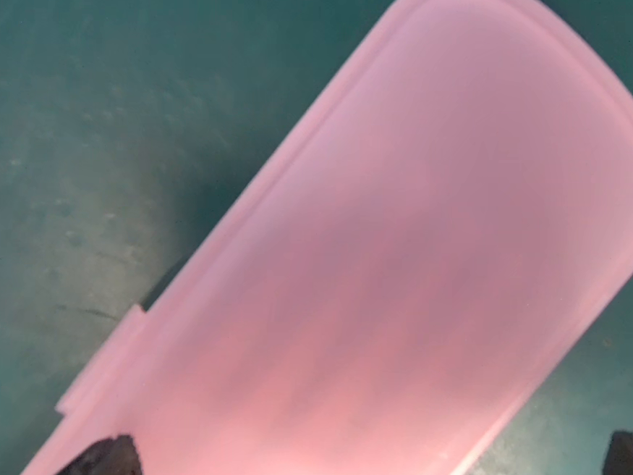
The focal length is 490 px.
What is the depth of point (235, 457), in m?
0.109
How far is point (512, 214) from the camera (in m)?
0.109
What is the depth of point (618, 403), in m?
0.125
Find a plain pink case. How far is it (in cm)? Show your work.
Position in the image: (448, 219)
Edges: (212, 231), (476, 458)
Size in pixels = √((476 - 212)² + (458 - 231)²) = 348 px
True size ≈ 8.0 cm
Depth = focal length × true size / size in pixels = 490 × 8.0 / 348 = 11.3 cm
